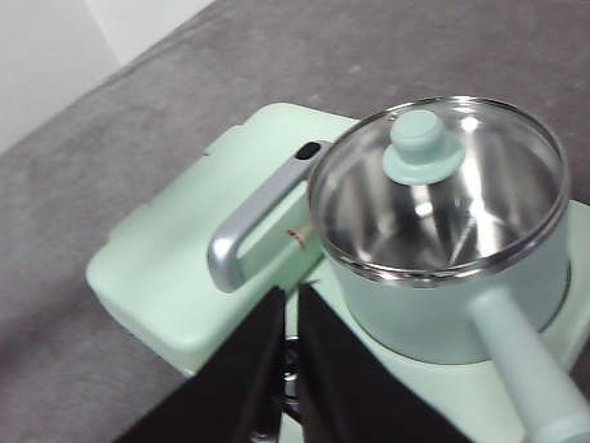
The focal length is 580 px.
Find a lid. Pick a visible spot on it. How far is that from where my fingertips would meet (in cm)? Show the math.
Where the fingertips would meet: at (293, 305), depth ~ 12.3 cm
Lid: at (464, 189), depth ~ 38.0 cm
Forward = object depth - fingertip depth = 38.0 - 12.3 = 25.7 cm
Right of the fingertips ~ 11.3 cm
Down from the fingertips ~ -1.4 cm
Distance = sqrt(forward**2 + right**2 + down**2) = sqrt(25.7**2 + 11.3**2 + (-1.4)**2) = 28.1 cm
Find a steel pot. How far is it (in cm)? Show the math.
Pixel: (438, 199)
Edges: (400, 352), (526, 113)
Size in pixels = sqrt((526 - 400)**2 + (352 - 113)**2) = 270 px
Real size ~ 17.2 cm
Distance from the camera = focal length * real size / size in pixels = 580 * 17.2 / 270 = 36.9 cm
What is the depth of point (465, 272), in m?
0.31
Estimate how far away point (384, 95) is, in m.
0.71
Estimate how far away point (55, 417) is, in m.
0.49
